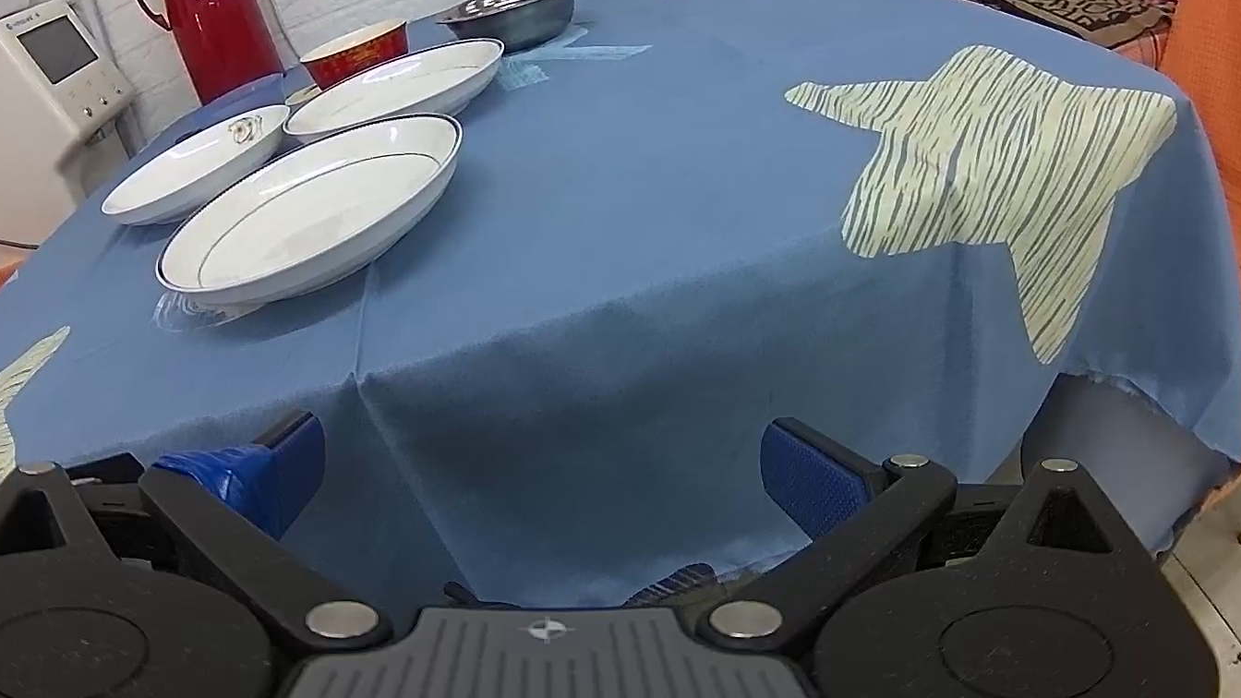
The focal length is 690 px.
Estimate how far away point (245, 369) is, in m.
0.27
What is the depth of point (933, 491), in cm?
7.6
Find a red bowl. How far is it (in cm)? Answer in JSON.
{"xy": [355, 52], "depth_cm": 58.3}
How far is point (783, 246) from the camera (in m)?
0.24
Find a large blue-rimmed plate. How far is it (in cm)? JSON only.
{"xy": [316, 213], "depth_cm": 38.6}
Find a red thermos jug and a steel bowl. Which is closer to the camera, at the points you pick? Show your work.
Red thermos jug: at (210, 6), depth ≈ 84.9 cm
Steel bowl: at (514, 10), depth ≈ 56.8 cm
Comparison: 56.8 < 84.9
Closer to the camera: steel bowl
